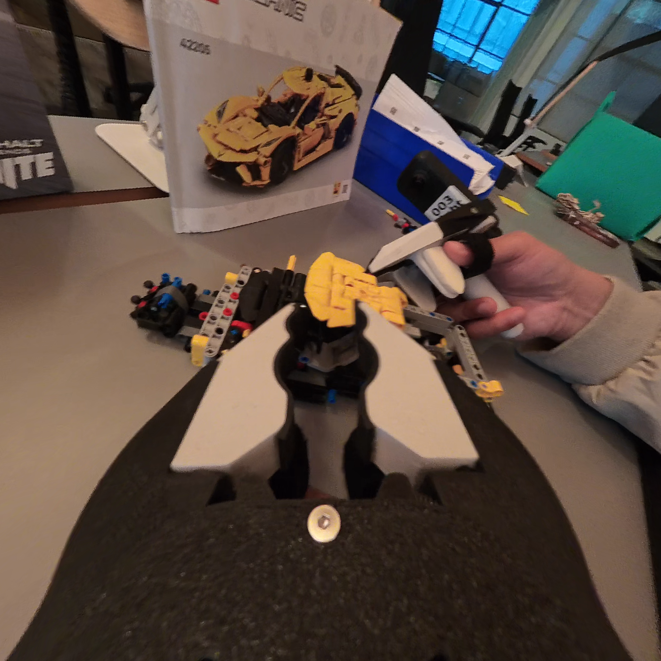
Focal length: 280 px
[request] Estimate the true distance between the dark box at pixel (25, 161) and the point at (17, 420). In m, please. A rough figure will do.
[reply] 0.20 m.
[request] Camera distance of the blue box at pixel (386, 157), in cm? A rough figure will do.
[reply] 44 cm.
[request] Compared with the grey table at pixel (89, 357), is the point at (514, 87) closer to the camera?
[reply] Nope.
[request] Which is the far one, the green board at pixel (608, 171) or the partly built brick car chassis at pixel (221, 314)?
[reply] The green board.
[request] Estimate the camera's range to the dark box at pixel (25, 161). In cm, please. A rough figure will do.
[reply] 21 cm.
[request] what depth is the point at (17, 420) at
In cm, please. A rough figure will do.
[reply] 13 cm.
